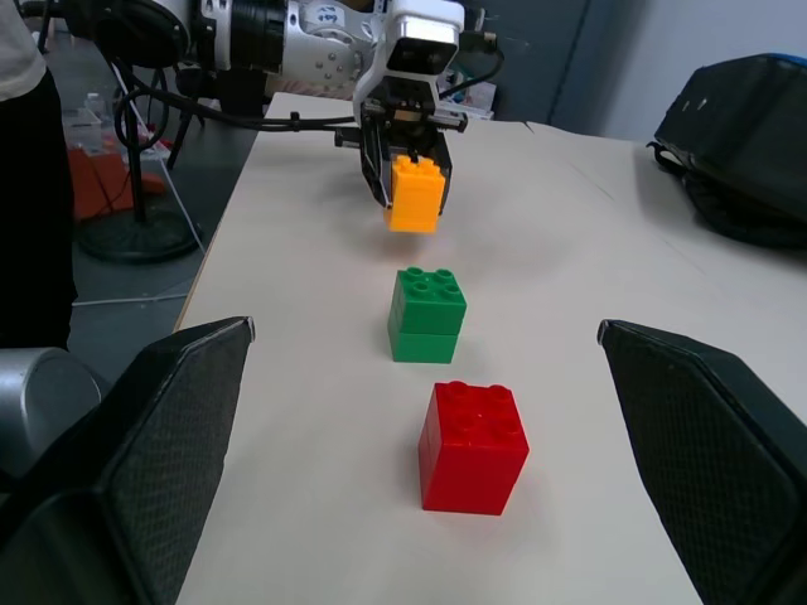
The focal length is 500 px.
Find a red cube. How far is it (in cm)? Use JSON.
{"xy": [472, 448], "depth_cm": 17.2}
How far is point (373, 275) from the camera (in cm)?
32.7
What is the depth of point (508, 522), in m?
0.191
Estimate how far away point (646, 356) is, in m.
0.084
